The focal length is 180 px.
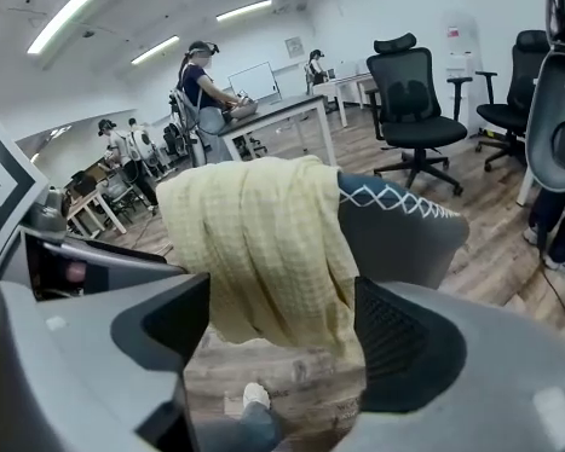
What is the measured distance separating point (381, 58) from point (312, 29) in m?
4.444

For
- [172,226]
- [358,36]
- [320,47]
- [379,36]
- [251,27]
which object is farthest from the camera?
[320,47]

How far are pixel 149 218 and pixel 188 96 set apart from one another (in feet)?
6.046

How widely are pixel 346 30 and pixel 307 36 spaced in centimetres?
170.6

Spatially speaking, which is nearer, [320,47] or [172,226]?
[172,226]

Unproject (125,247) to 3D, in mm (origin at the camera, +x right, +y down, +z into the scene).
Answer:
(-1891, 337, 1854)

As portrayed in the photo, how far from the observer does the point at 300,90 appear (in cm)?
407.4

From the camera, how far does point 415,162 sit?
1.039m

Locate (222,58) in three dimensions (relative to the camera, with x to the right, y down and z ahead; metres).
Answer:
(-1.569, -4.111, 3.255)

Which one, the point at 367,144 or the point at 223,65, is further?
the point at 223,65

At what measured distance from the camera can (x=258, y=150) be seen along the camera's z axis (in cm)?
273.0

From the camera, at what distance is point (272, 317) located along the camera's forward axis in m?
0.170

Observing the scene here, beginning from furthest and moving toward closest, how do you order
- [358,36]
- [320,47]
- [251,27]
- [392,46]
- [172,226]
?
[320,47], [251,27], [358,36], [392,46], [172,226]

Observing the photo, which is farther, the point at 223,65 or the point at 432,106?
the point at 223,65

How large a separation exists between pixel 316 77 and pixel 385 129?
3185 mm

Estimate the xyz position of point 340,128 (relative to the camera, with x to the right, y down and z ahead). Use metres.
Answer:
(0.926, -1.502, 2.516)

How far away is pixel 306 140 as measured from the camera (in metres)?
2.563

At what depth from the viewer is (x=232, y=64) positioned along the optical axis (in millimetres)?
3404

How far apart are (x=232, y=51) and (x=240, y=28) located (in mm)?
651

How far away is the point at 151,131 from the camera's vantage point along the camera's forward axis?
4.027 metres

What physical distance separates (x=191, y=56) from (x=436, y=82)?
2679 mm

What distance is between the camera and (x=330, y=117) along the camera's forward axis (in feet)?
10.384

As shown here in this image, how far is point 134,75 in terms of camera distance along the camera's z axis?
2949 millimetres
